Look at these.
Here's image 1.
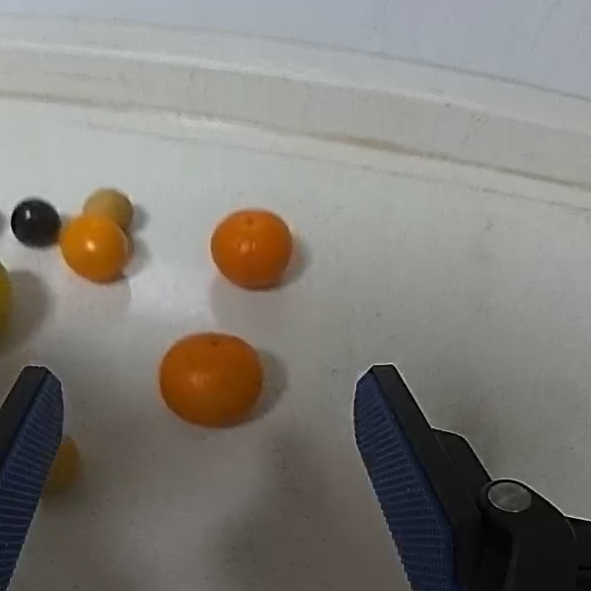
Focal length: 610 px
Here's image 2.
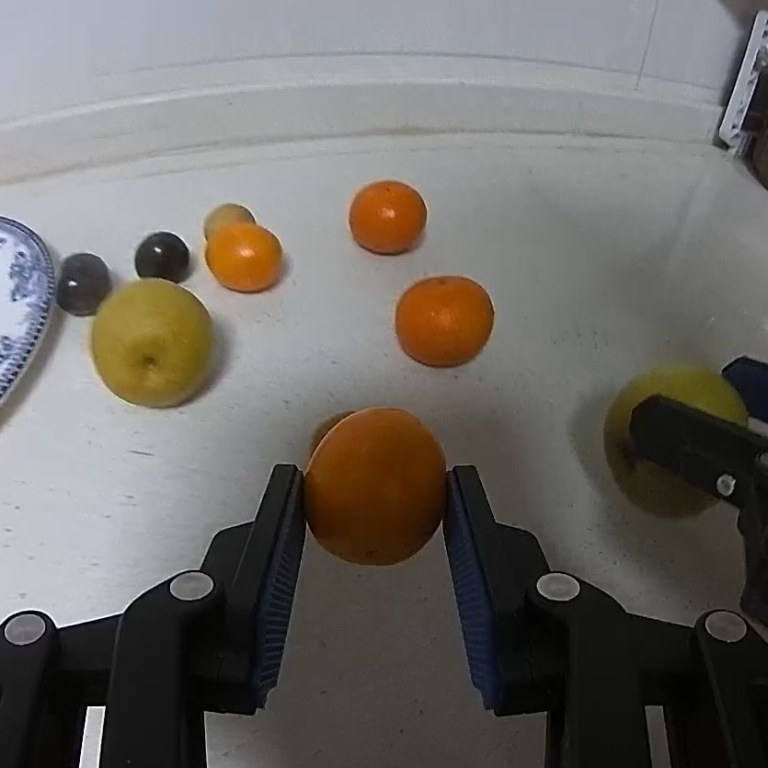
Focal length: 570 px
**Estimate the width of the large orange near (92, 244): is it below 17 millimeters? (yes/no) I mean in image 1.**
No

